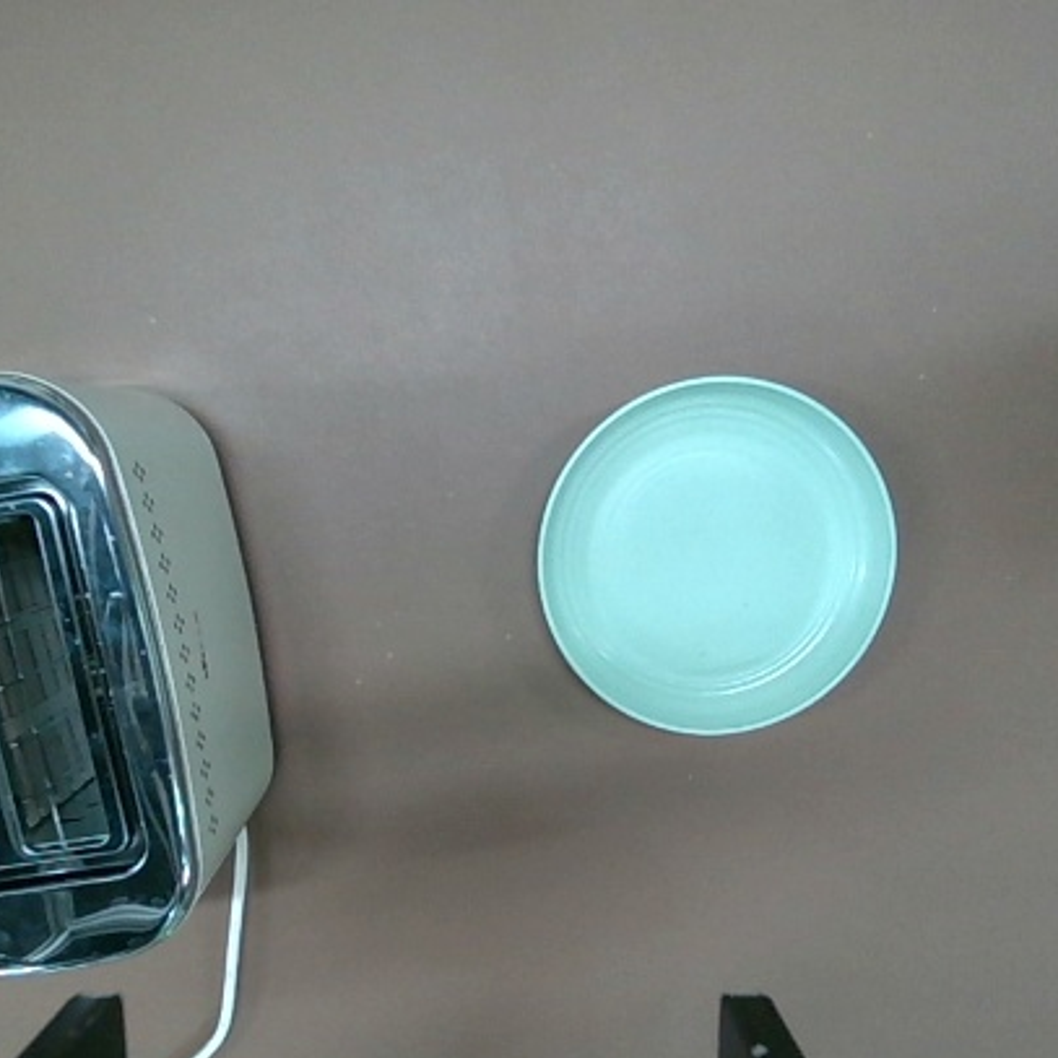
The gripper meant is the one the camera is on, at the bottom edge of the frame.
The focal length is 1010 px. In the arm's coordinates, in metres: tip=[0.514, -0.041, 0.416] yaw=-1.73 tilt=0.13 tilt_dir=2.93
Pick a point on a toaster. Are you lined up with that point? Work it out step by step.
Toaster: pixel (55, 518)
Spot straight below the gripper: (476, 586)
Error right in the picture ≈ -0.159 m
Error up in the picture ≈ 0.059 m
Picture right, in the arm's axes = (cos(yaw), sin(yaw)) = (cos(-1.73), sin(-1.73)) = (-0.159, -0.987)
Picture up, in the arm's axes = (-sin(yaw), cos(yaw)) = (0.987, -0.159)
Move = error right × picture right + error up × picture up = -0.159 × (-0.159, -0.987) + 0.059 × (0.987, -0.159) = (0.084, 0.148) m
Target = tip + move = (0.514, -0.041) + (0.084, 0.148) = (0.598, 0.107) m
Distance to move = √(0.084² + 0.148²) = 0.170 m
Lined up (within 0.02 m)? 0.170 ≥ 0.02, so no
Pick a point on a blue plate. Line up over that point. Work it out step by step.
Blue plate: pixel (721, 531)
Spot straight below the gripper: (476, 586)
Error right in the picture ≈ 0.139 m
Error up in the picture ≈ 0.028 m
Picture right, in the arm's axes = (cos(yaw), sin(yaw)) = (cos(-1.73), sin(-1.73)) = (-0.159, -0.987)
Picture up, in the arm's axes = (-sin(yaw), cos(yaw)) = (0.987, -0.159)
Move = error right × picture right + error up × picture up = 0.139 × (-0.159, -0.987) + 0.028 × (0.987, -0.159) = (0.006, -0.142) m
Target = tip + move = (0.514, -0.041) + (0.006, -0.142) = (0.520, -0.183) m
Distance to move = √(0.006² + (-0.142)²) = 0.142 m
Lined up before the move (within 0.02 m)? 0.142 ≥ 0.02, so no
